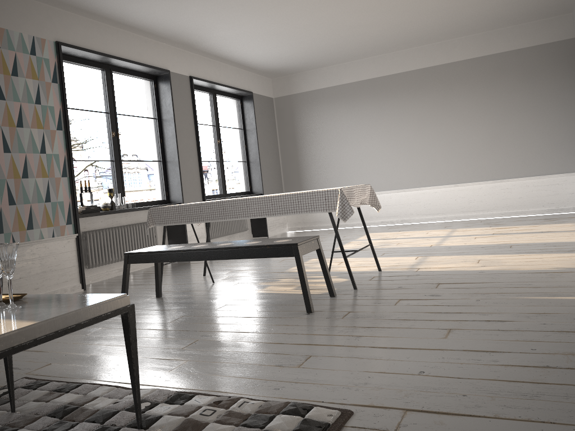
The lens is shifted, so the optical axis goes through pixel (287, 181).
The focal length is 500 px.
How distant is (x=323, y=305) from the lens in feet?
11.2

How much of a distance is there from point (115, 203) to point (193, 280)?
1.55m

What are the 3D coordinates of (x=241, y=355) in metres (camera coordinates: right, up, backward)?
(-0.23, -0.89, -2.54)

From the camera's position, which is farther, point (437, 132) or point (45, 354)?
point (437, 132)

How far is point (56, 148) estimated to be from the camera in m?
5.08

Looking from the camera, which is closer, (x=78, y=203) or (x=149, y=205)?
(x=149, y=205)

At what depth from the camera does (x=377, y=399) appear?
185 centimetres

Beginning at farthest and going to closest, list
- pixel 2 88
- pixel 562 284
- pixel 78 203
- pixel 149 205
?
pixel 78 203, pixel 149 205, pixel 2 88, pixel 562 284

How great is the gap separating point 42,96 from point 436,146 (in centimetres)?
605

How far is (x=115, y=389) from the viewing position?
7.21ft

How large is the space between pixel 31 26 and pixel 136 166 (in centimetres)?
4696

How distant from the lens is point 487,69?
8.04 meters

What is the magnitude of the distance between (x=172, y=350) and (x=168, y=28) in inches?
181

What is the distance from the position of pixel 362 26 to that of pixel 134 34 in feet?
10.2

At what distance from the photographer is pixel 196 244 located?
13.1 ft

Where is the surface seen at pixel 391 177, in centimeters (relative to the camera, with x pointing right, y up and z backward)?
(183, 8, -877)

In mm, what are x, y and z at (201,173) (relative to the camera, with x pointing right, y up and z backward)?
(-1251, 123, -7259)

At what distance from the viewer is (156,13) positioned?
5717mm

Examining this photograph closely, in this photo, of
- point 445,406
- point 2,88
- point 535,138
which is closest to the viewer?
point 445,406

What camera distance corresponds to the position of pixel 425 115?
27.8 feet

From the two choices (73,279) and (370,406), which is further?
(73,279)

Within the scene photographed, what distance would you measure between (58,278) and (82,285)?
0.98 feet

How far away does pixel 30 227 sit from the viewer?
15.5ft
